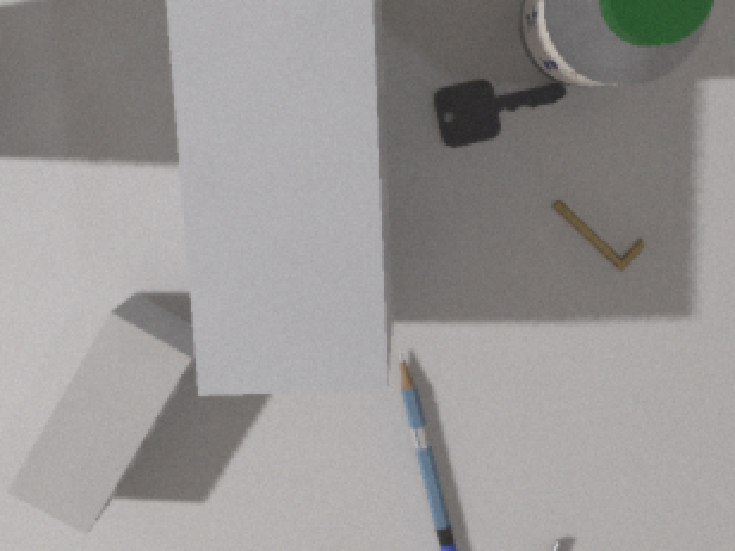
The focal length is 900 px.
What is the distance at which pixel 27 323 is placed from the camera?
0.397 meters

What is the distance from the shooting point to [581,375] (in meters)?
0.390

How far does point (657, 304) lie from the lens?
15.05 inches

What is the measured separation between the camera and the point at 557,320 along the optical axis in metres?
0.386

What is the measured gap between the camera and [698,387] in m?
0.389

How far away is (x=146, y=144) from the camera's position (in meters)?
0.379
